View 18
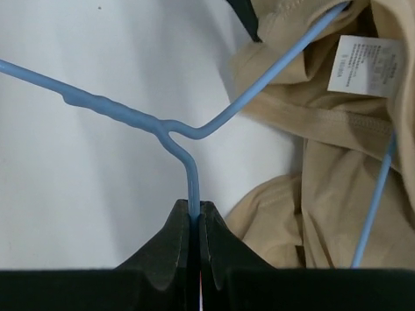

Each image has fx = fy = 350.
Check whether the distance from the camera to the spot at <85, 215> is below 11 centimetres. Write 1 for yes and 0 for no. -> 0
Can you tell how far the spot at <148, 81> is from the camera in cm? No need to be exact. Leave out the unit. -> 28
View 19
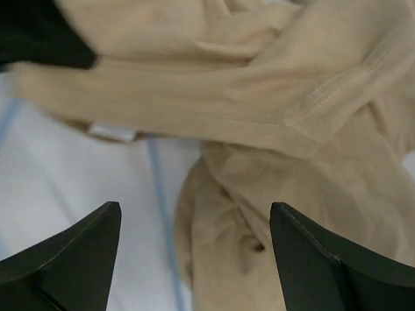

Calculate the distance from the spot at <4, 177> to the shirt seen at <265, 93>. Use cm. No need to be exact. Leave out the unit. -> 24
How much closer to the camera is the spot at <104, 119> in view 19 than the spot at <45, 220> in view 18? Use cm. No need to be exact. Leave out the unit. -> 5
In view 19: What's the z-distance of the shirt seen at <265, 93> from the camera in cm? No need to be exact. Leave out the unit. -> 23
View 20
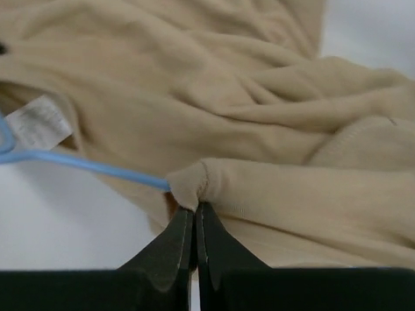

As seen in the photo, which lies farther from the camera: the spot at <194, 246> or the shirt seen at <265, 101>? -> shirt seen at <265, 101>
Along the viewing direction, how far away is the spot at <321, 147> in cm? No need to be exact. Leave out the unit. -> 22
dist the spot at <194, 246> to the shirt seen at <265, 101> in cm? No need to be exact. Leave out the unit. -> 15
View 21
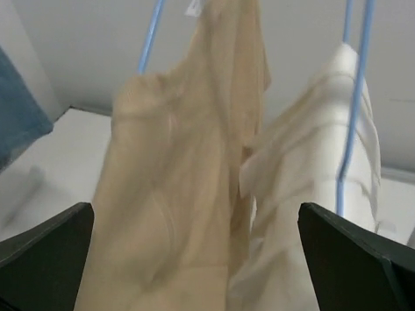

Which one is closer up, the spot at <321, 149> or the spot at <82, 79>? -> spot at <321, 149>
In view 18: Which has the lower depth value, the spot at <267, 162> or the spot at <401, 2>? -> spot at <401, 2>
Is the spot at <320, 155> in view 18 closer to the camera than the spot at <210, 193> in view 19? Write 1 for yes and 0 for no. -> 1
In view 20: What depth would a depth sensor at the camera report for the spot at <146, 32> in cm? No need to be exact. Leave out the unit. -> 24
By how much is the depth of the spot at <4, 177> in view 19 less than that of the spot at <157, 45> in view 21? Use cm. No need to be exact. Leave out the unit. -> 50
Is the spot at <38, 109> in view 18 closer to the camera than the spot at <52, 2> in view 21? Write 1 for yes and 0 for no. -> 1
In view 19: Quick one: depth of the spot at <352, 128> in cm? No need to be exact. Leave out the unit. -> 25
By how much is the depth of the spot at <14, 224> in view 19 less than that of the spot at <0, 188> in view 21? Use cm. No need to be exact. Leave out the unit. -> 47
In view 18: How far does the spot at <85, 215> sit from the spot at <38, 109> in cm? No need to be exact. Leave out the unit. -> 10
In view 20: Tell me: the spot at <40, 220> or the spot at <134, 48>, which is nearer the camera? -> spot at <134, 48>
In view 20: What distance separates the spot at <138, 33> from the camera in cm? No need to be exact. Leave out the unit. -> 24
